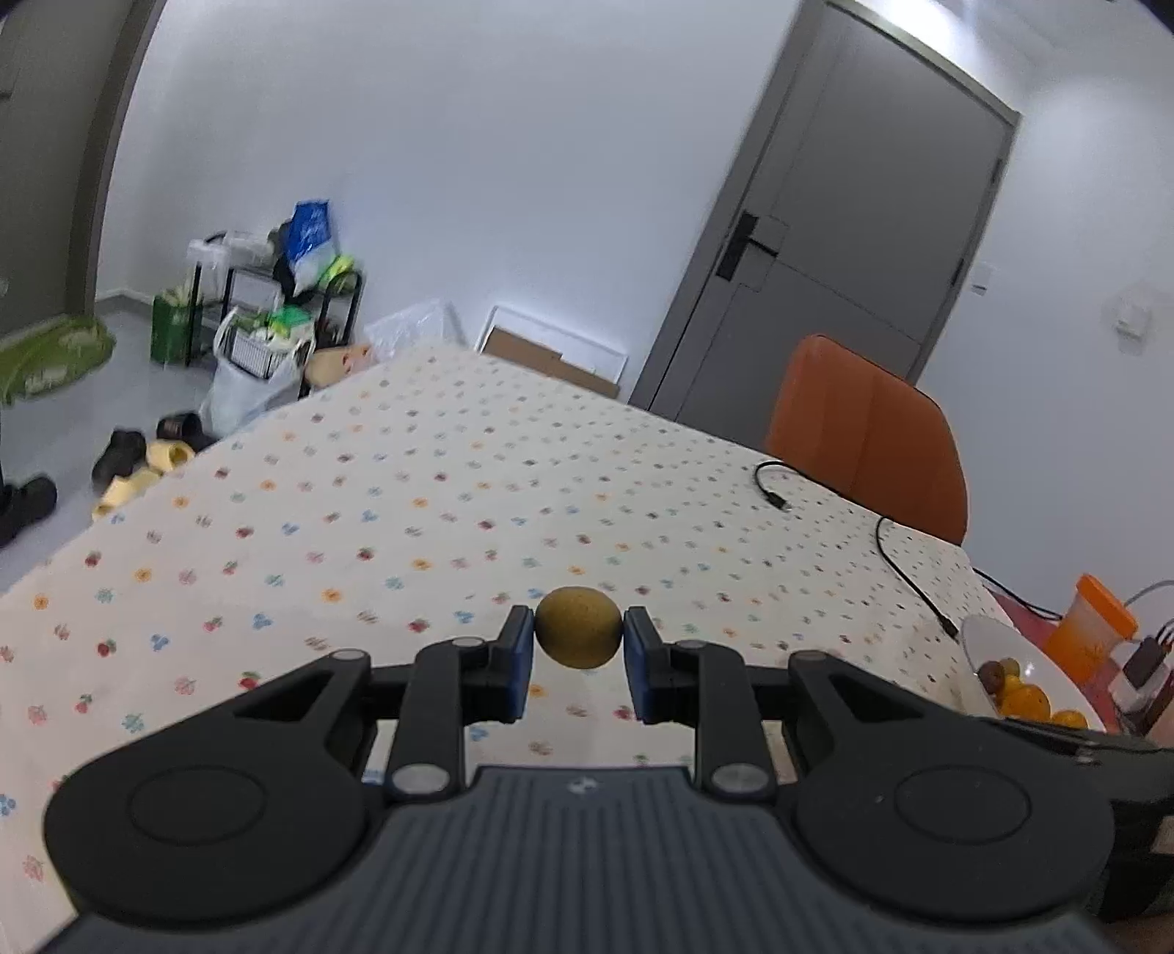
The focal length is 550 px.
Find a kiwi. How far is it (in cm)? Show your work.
Pixel: (577, 628)
Endpoints: (578, 586), (578, 669)
Size in the image = 669 - 586 = 83 px
Actual size: about 2.2 cm
Depth = focal length * actual size / size in the image = 550 * 2.2 / 83 = 14.6 cm
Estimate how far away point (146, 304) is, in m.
1.74
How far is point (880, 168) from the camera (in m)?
1.34
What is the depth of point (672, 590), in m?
0.30
